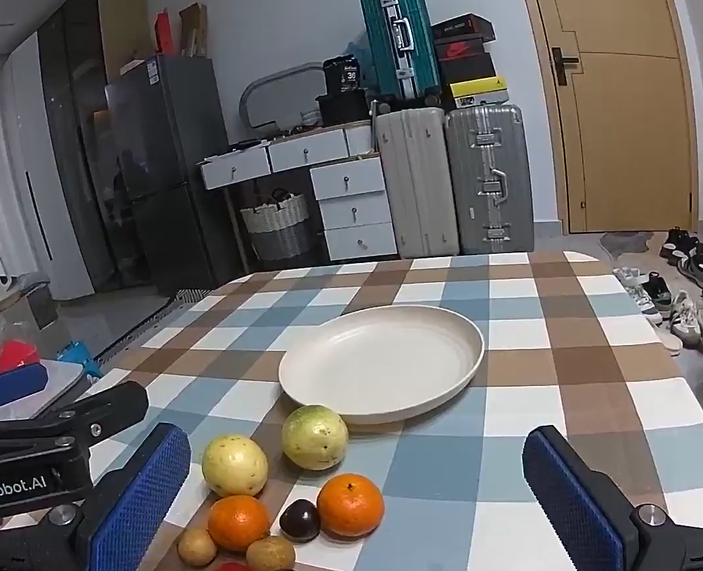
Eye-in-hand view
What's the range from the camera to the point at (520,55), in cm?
184.3 centimetres.
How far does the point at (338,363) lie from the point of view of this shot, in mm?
419 millimetres.
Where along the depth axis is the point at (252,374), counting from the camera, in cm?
44.2 centimetres.
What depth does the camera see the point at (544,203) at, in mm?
2141 millimetres.
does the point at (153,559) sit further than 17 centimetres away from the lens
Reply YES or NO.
YES.
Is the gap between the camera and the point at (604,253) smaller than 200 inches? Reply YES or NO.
YES.
